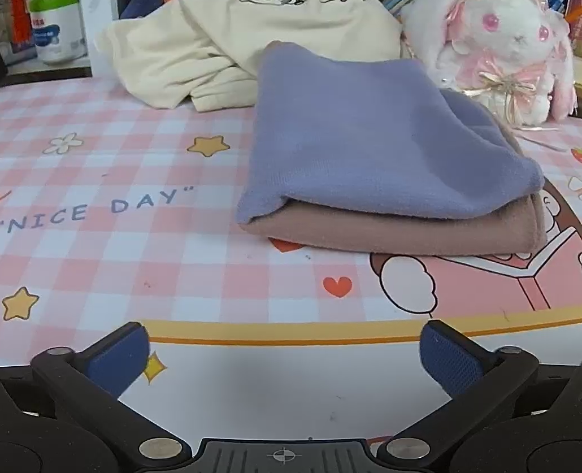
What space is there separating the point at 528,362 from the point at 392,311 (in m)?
0.145

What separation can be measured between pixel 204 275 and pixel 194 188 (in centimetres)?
8.5

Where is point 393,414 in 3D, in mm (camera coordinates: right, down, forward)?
(48, 83, 180)

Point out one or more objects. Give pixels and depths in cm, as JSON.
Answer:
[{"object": "folded lilac garment", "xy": [375, 139], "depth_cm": 26.2}, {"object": "pink checked table mat", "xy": [70, 224], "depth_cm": 26.3}, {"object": "folded dusty-pink garment", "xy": [403, 229], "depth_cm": 24.1}, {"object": "crumpled cream garment", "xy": [239, 43], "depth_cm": 40.4}]

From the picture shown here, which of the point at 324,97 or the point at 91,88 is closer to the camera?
the point at 324,97

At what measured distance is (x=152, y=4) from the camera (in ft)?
1.498

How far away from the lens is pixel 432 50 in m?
0.390

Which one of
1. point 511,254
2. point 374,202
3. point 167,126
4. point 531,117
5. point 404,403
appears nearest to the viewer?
point 404,403

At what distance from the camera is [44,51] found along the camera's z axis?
48.2 centimetres

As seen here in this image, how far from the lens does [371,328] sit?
0.712ft

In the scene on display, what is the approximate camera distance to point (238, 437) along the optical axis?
169 mm

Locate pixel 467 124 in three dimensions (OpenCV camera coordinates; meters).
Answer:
(0.134, -0.084, 0.294)

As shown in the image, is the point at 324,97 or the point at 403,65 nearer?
the point at 324,97

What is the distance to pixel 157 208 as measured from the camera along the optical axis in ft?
0.914

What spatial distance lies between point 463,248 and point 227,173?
0.579 ft

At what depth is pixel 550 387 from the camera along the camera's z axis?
0.076 m

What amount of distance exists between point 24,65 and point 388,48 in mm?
511

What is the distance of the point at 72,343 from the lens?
196mm
